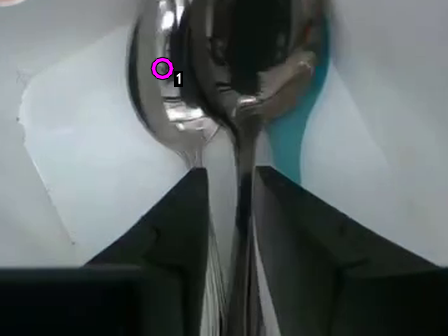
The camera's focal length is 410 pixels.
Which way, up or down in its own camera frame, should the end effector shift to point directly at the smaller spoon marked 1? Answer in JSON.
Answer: {"answer": "up"}
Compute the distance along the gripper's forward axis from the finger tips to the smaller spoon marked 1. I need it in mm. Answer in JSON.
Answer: {"answer_mm": 34}
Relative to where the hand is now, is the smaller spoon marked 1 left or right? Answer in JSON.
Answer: {"answer": "left"}
